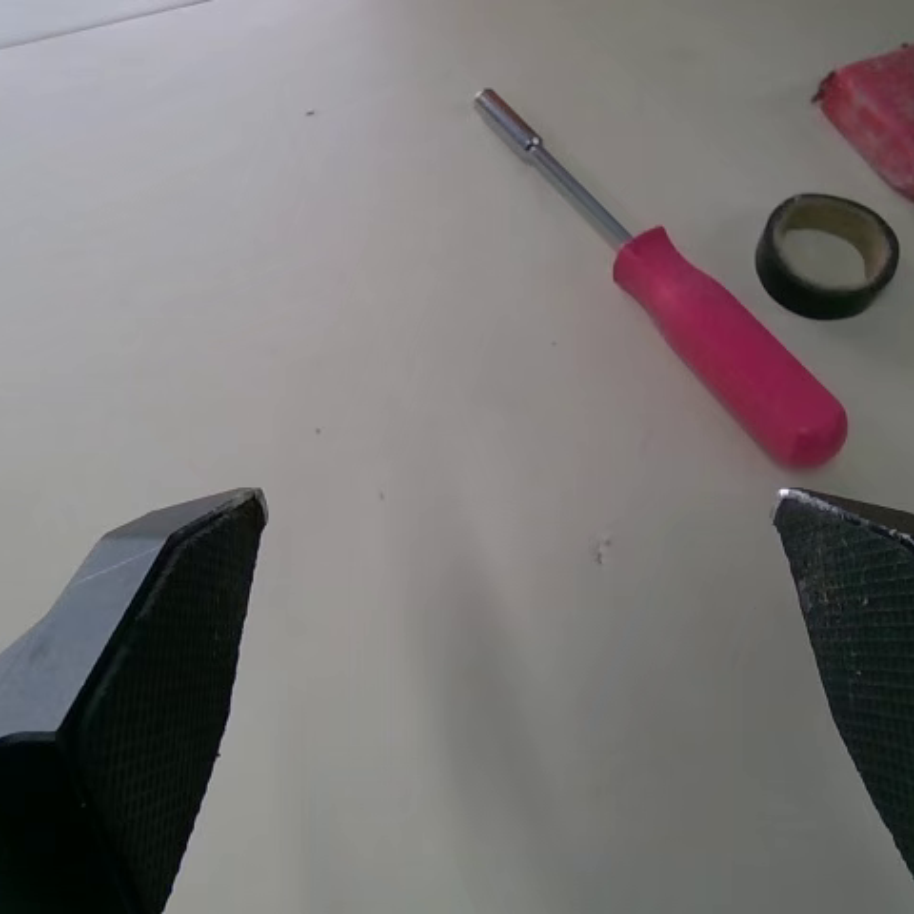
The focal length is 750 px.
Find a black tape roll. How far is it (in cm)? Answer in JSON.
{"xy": [855, 223], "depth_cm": 24.0}
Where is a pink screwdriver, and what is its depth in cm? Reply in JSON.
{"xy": [787, 410], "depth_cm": 19.3}
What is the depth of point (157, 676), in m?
0.067
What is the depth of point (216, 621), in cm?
8.3
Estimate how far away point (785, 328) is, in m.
0.229
